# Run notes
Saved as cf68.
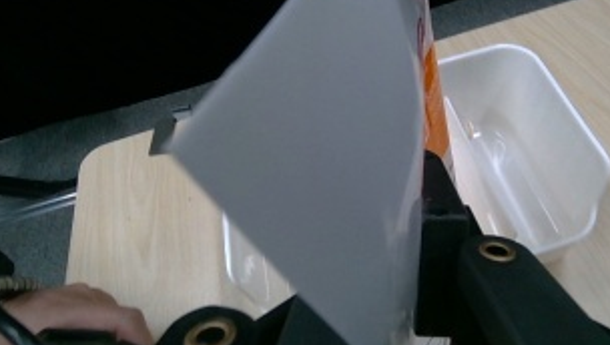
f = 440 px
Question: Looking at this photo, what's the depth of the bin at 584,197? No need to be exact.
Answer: 27 cm

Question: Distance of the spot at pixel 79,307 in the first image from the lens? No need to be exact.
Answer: 24 cm

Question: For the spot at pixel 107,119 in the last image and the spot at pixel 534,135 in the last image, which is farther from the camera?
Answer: the spot at pixel 107,119 in the last image

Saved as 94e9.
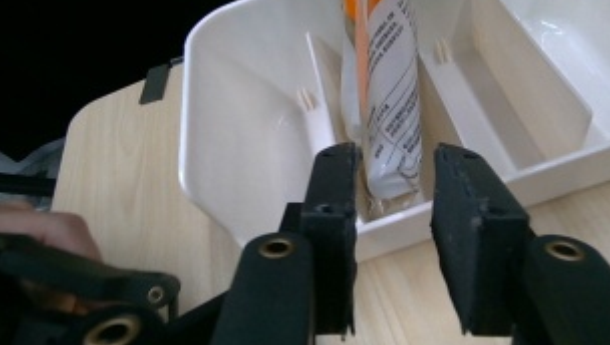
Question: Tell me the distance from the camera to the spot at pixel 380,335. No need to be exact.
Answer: 22 cm

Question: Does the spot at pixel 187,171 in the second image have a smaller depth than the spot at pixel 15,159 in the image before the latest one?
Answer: yes

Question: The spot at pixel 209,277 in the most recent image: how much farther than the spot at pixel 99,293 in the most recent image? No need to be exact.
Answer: 11 cm

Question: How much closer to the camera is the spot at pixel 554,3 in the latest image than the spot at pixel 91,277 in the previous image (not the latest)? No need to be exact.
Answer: 13 cm

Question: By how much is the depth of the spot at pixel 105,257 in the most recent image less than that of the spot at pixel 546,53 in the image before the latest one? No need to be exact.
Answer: 10 cm

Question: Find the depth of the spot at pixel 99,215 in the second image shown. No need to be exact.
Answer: 33 cm

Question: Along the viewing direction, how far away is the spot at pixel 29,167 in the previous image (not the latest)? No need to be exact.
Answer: 143 cm

